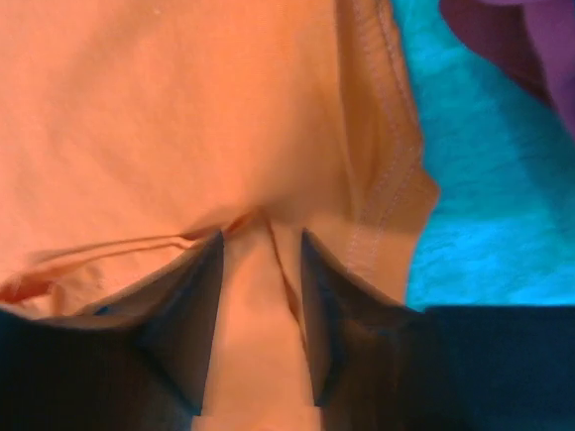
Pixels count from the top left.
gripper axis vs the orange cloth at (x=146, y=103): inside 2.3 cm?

Nope

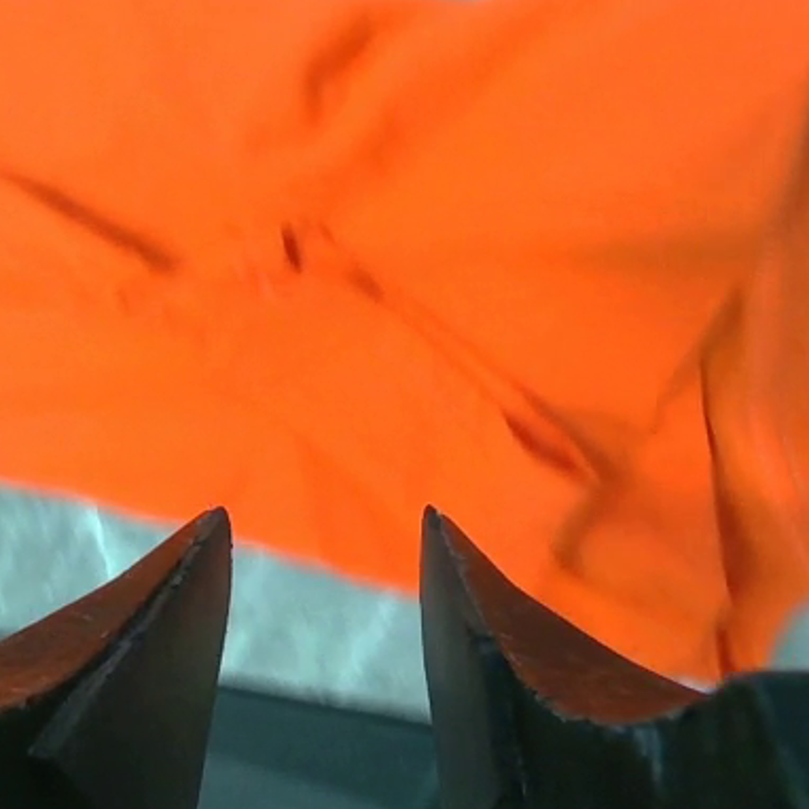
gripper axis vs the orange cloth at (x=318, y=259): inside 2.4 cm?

Nope

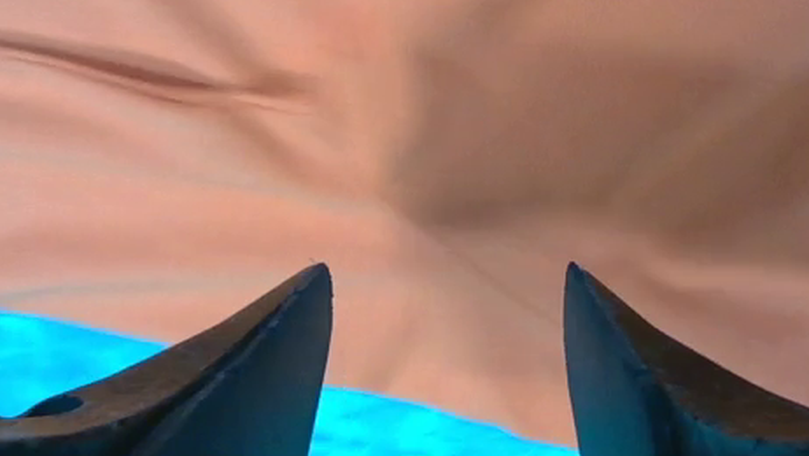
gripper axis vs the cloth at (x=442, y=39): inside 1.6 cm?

Nope

